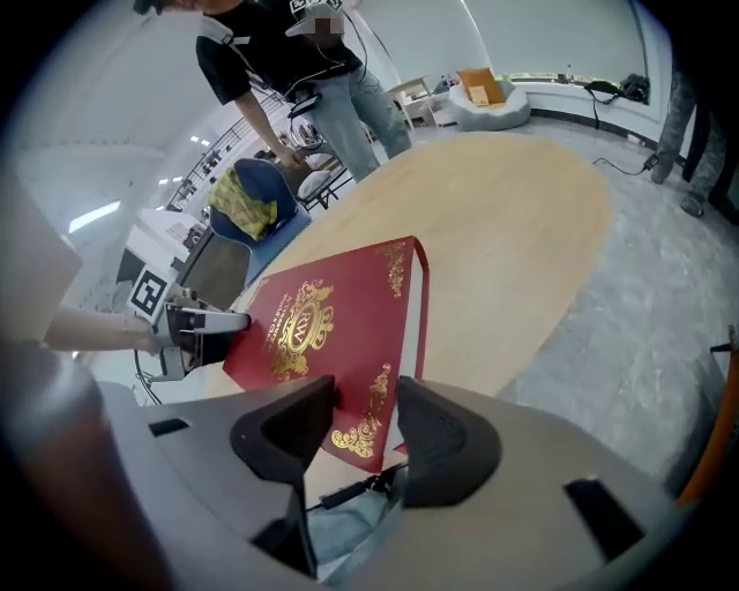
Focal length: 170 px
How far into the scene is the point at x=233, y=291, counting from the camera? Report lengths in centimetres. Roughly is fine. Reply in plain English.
The depth is 152 cm.
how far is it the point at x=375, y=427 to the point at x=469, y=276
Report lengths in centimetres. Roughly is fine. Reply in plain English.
approx 15 cm
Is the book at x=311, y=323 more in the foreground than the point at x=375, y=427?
No
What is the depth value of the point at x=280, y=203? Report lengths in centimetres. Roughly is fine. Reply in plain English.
Maybe 80 cm.
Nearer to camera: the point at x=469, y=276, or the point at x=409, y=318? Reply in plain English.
That's the point at x=409, y=318.
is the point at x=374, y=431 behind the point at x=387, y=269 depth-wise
No
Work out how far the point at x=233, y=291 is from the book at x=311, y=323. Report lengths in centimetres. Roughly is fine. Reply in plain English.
Roughly 191 cm.
